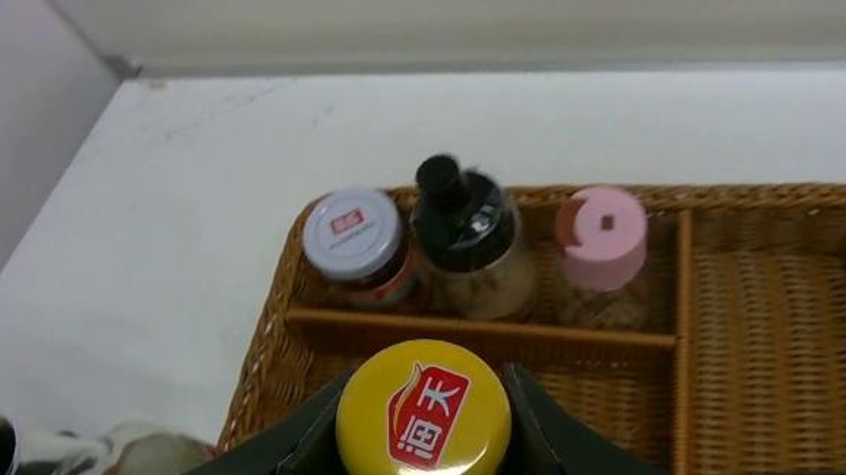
<question>Estimate depth: the pink-capped bottle located at [602, 291]. (in cm)</question>
<answer>32 cm.</answer>
<question>2 cm wide hole, the pink-capped bottle located at [602, 291] pass or not</question>
<answer>No.</answer>
<question>What's the distance to the wicker tray from the camera position? (in cm)</question>
<answer>35 cm.</answer>
